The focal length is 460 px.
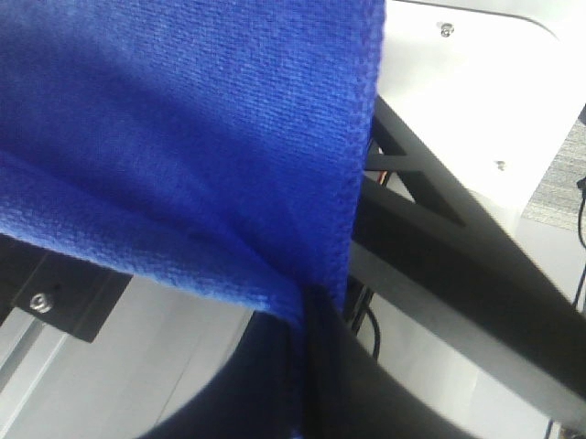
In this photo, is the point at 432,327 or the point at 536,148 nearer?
the point at 432,327

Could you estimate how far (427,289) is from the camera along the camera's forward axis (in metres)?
0.205

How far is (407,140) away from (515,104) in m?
0.081

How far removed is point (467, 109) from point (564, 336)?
0.184m

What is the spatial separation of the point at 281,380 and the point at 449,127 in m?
0.302

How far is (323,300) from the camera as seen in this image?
0.356 feet

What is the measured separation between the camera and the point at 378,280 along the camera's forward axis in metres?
0.242

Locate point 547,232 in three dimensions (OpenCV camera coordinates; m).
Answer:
(0.949, 0.108, 1.729)

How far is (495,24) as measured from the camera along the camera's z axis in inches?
9.92

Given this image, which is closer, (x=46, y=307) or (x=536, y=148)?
(x=46, y=307)

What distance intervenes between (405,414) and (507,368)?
0.510 feet

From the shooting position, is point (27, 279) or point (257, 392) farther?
point (27, 279)

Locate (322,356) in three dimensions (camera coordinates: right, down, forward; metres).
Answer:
(0.005, 0.028, 0.085)

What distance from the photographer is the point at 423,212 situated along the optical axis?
22.6 centimetres

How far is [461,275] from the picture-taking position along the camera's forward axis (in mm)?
201

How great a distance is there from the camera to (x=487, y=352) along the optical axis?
0.661 ft

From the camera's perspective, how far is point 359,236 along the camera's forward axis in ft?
0.752

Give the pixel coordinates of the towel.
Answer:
(182, 120)
